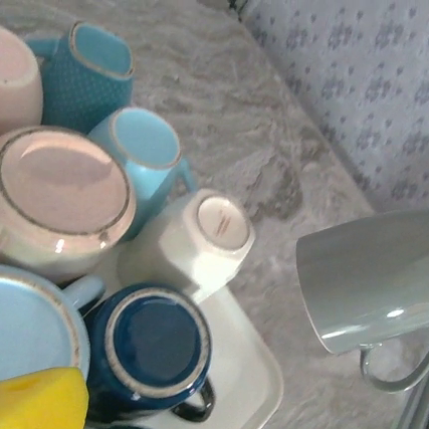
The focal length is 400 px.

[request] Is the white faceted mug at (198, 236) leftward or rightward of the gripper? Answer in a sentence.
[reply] Relative to the gripper, the white faceted mug at (198, 236) is on the left.
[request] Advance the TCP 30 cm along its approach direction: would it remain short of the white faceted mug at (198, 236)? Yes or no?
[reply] No.
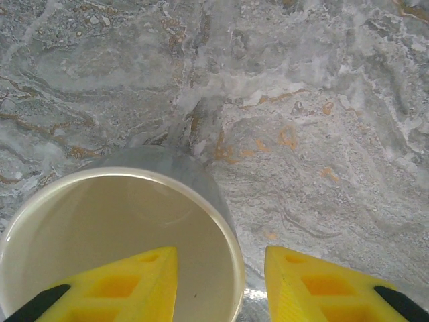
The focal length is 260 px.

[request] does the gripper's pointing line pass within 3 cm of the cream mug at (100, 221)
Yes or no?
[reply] No.
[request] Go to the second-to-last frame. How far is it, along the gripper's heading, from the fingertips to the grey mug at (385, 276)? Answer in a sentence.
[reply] Measured along the approach axis, the fingertips are short of the grey mug at (385, 276) by 12.5 cm.
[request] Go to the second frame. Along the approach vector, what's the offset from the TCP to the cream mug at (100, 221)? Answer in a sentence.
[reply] Along where the gripper points, the separation between its tips and the cream mug at (100, 221) is 4.0 cm.
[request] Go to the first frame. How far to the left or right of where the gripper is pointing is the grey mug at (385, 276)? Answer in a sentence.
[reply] The lateral offset of the grey mug at (385, 276) from the gripper fingertips is 6.4 cm to the right.
